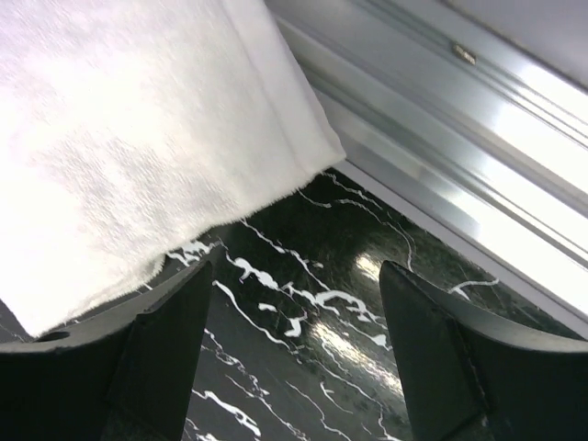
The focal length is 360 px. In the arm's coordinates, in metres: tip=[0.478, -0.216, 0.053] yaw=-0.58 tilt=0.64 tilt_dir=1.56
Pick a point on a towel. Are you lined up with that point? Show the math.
Towel: at (160, 119)
Going straight down, the gripper lands at: (322, 238)
Offset right in the image ≈ -0.073 m
Offset up in the image ≈ 0.059 m
Image right, in the arm's axes = (cos(yaw), sin(yaw)) = (cos(-0.58), sin(-0.58)) = (0.836, -0.548)
Image up, in the arm's axes = (-sin(yaw), cos(yaw)) = (0.548, 0.836)
Move = offset right × image right + offset up × image up = -0.073 × (0.836, -0.548) + 0.059 × (0.548, 0.836) = (-0.029, 0.089) m
New position = tip + move = (0.478, -0.216) + (-0.029, 0.089) = (0.449, -0.127) m
Distance to move = √((-0.029)² + 0.089²) = 0.094 m
Lined up (within 0.02 m)? 0.094 ≥ 0.02, so no
